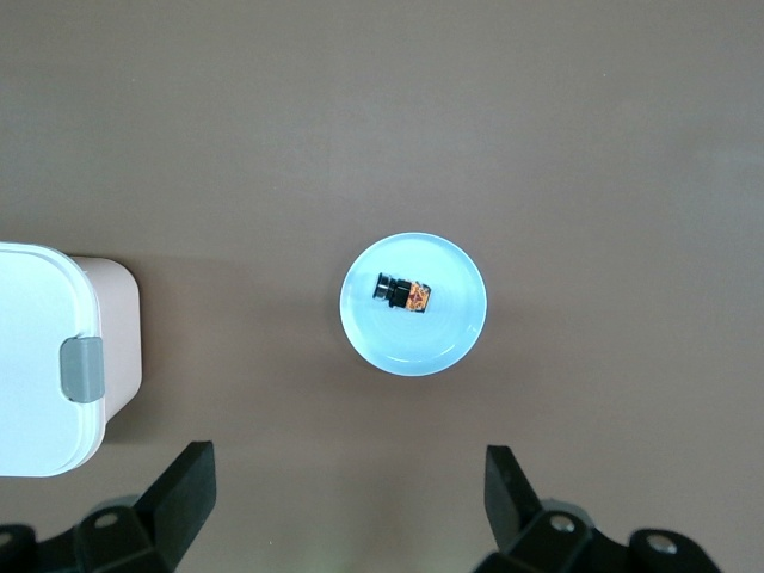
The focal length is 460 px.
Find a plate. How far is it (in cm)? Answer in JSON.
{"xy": [407, 343], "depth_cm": 60.6}
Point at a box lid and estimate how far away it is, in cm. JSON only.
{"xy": [51, 349], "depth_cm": 44.2}
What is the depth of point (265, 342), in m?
0.608
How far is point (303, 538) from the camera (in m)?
0.652
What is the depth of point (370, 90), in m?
0.559
